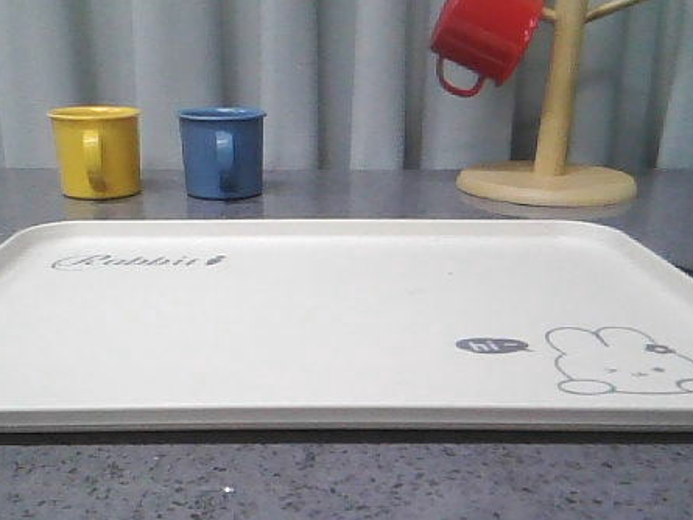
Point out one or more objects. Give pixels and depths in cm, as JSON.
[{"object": "wooden mug tree stand", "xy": [552, 181], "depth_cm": 66.1}, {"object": "yellow mug", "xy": [97, 147], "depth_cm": 60.6}, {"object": "red mug", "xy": [492, 36], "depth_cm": 60.5}, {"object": "blue mug", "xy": [223, 145], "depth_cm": 60.5}]
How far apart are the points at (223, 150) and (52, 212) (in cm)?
26.9
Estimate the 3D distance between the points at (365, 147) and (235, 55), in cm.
17.4
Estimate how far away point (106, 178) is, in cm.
62.5
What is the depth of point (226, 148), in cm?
60.4
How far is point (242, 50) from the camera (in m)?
0.798
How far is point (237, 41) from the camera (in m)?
0.797
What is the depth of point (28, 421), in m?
0.263
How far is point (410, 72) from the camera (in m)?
0.802
